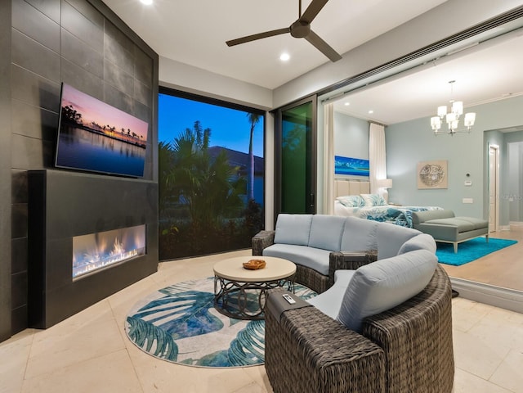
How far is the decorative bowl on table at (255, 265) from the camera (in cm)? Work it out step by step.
Edge pixels: (242, 264), (266, 264)
Real span: about 22.7 cm
Span in pixels = 266 - 242 = 24 px
Focal length: about 260 px
Distance from the camera = focal length * real span / span in pixels = 260 * 22.7 / 24 = 245.9 cm
